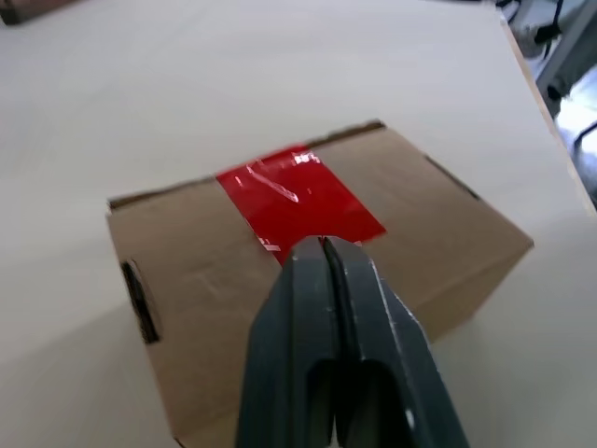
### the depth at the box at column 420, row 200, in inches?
5 inches

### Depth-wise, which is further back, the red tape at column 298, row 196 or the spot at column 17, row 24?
the spot at column 17, row 24

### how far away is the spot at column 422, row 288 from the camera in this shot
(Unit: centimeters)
11 centimeters

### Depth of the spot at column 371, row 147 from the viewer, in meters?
0.15 meters

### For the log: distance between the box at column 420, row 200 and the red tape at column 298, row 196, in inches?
2 inches

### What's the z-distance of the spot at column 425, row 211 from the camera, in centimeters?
13 centimeters

